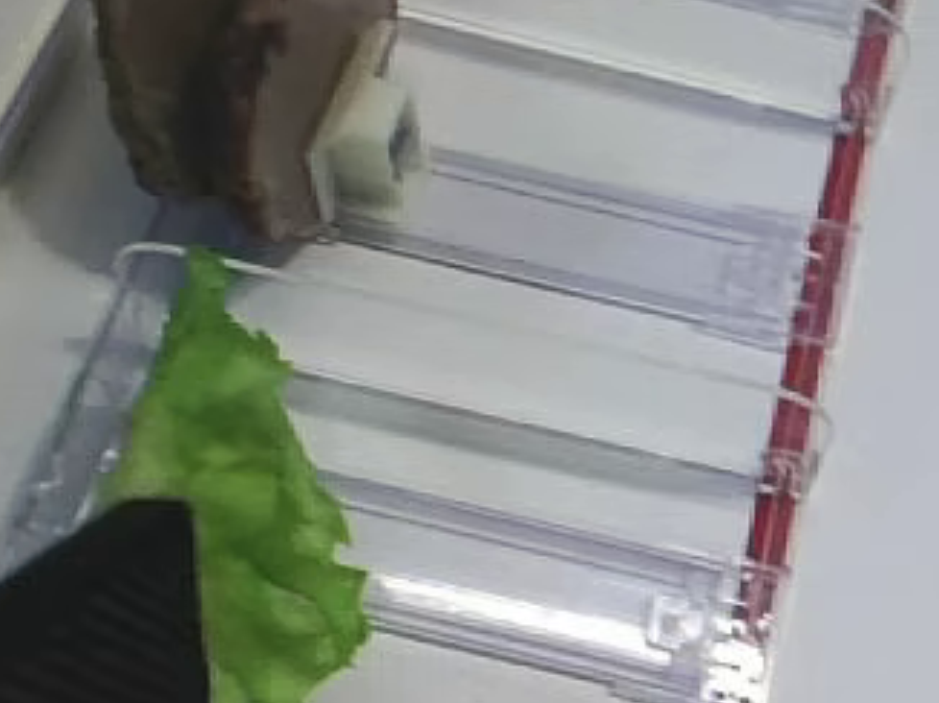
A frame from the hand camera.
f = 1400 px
To be in line with the red strip @ (770, 537), the fingertips should slide 33 mm right.
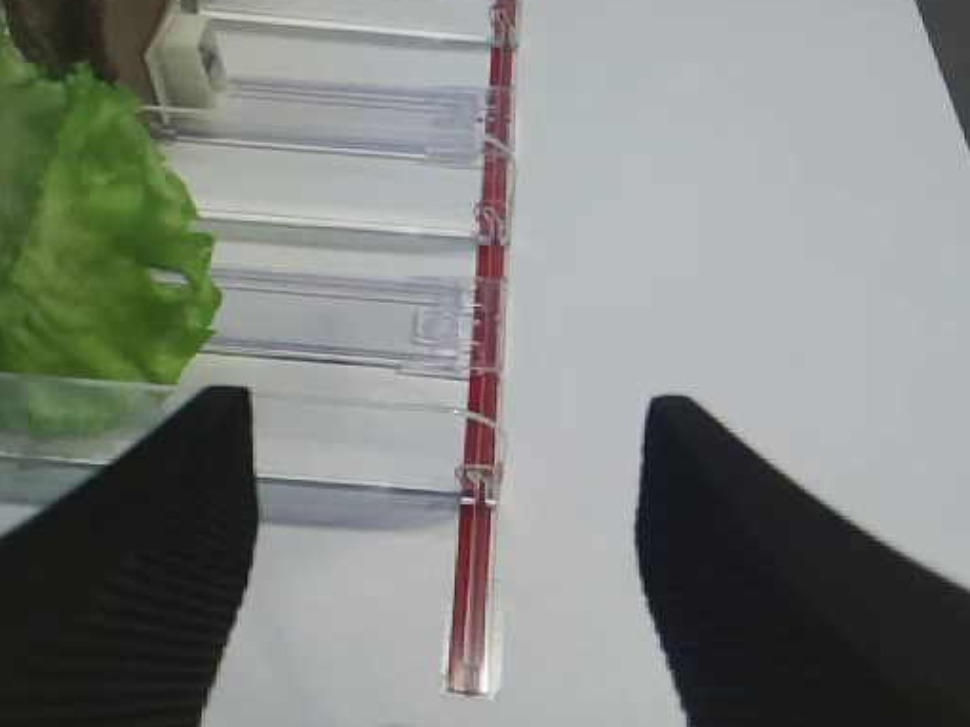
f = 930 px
To be in line with the red strip @ (468, 676), the fingertips should slide 4 mm right.
